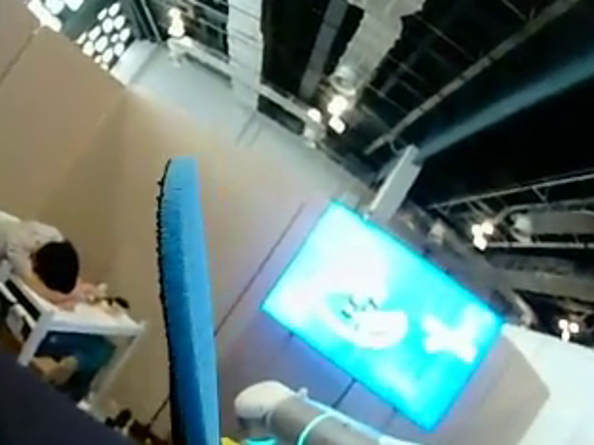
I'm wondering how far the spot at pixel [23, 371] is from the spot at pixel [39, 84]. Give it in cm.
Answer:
193.9 centimetres
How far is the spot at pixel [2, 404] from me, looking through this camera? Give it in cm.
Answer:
65.5 centimetres
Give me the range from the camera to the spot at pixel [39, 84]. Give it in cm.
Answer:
201.4 centimetres
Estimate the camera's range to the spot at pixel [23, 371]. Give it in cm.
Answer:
82.7 centimetres
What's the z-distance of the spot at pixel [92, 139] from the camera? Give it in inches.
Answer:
97.2 inches
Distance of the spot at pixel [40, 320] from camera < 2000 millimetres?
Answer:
Yes
